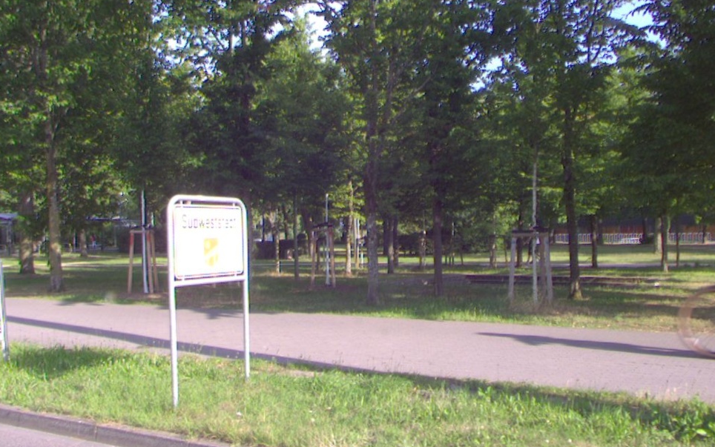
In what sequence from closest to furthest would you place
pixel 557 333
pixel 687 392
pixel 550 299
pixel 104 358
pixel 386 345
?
pixel 687 392, pixel 104 358, pixel 386 345, pixel 557 333, pixel 550 299

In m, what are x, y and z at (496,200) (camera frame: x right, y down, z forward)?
(5.25, -0.81, 27.78)

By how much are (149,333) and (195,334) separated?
723 millimetres

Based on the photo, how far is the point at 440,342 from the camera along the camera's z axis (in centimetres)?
891

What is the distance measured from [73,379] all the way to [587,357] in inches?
211

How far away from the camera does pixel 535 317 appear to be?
10.8 m

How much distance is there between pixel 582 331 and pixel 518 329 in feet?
2.65

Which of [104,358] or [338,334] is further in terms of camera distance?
[338,334]

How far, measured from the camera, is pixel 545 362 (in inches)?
299

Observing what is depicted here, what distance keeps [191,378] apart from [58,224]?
12.2 meters

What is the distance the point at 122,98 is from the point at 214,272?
1332 cm

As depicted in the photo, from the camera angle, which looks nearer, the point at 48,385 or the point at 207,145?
the point at 48,385

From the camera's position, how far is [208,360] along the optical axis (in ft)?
26.7

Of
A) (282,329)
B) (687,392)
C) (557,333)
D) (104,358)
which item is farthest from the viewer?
(282,329)

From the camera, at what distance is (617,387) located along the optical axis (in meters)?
6.49

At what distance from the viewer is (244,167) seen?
1433 centimetres

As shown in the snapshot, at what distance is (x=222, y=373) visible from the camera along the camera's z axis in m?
7.27

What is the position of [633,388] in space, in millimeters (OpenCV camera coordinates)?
(2419, 1397, 6425)

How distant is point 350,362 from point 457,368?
4.08ft

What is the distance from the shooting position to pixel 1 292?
26.9 feet

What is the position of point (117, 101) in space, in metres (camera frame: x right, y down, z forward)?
(-5.95, -2.91, 17.97)

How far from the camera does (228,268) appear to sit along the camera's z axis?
6632 millimetres

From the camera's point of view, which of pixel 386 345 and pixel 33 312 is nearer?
pixel 386 345
